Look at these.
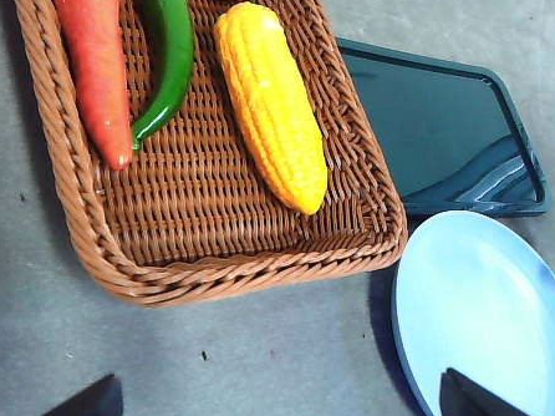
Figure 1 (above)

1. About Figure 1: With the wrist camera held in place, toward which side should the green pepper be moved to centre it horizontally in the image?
right
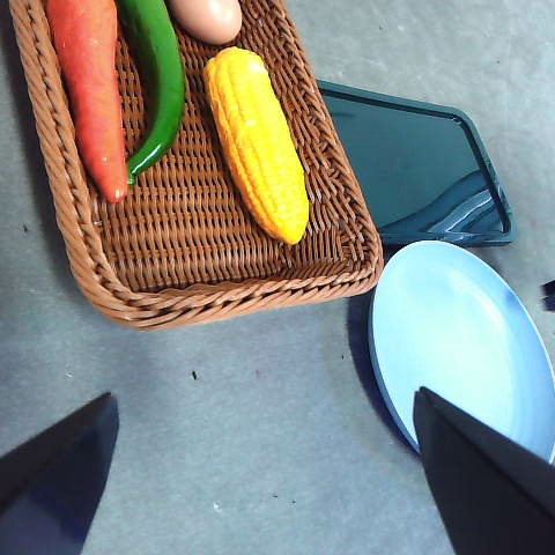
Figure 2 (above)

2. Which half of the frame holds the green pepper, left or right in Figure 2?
left
